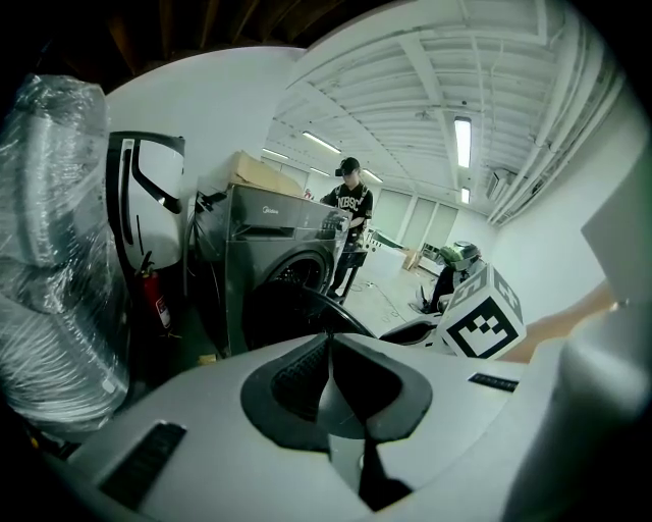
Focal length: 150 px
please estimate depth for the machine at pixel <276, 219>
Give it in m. 0.401 m
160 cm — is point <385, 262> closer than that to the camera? No
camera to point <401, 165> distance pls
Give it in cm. 375.3 cm
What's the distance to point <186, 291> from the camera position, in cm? 68.9 cm
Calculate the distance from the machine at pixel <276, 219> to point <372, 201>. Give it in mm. 1345 mm
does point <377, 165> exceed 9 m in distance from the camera No
